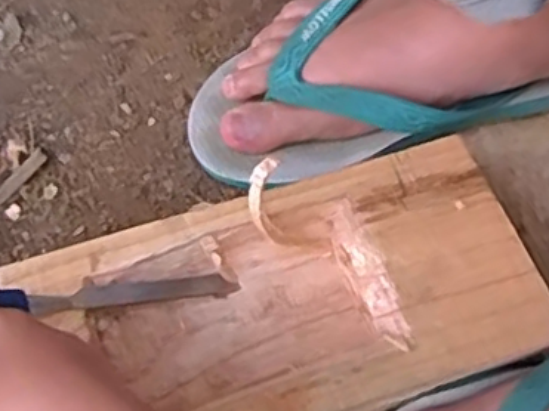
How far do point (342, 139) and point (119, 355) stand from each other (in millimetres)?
182

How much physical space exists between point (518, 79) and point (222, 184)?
176 millimetres

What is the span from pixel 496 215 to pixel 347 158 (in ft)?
0.306

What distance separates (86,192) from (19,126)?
63mm

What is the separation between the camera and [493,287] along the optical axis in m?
0.423

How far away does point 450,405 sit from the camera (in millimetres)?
415

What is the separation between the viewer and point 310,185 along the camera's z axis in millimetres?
438

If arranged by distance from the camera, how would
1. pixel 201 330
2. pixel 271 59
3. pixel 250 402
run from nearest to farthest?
1. pixel 250 402
2. pixel 201 330
3. pixel 271 59

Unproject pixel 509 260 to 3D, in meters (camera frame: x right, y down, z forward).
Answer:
(0.118, 0.028, 0.429)

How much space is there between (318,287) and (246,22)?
18.6cm

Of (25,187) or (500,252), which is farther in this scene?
(25,187)

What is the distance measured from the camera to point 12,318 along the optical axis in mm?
305

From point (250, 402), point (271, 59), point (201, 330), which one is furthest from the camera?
point (271, 59)

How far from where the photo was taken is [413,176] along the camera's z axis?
442 millimetres

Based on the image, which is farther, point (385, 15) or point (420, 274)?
point (385, 15)

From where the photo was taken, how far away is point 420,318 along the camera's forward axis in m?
0.413

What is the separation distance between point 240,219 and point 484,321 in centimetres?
13.0

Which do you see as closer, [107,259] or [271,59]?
[107,259]

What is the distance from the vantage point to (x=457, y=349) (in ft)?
1.343

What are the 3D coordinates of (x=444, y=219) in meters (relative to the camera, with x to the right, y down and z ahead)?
(0.087, 0.007, 0.433)

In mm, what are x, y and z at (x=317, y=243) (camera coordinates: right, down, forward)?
(23, 21, 457)

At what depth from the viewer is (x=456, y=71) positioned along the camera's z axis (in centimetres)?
45.7

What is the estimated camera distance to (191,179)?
1.618ft
